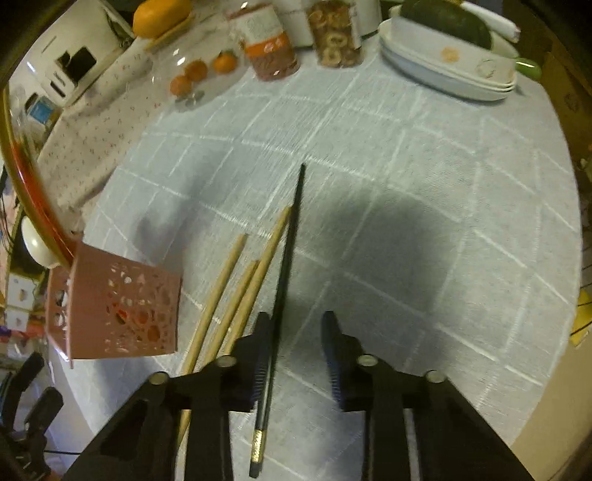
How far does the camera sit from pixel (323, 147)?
6.6 inches
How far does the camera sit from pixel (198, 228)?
7.1 inches
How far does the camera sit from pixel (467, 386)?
3.9 inches
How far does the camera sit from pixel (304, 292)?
5.7 inches
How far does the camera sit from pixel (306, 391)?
5.0 inches
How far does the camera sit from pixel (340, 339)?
3.7 inches
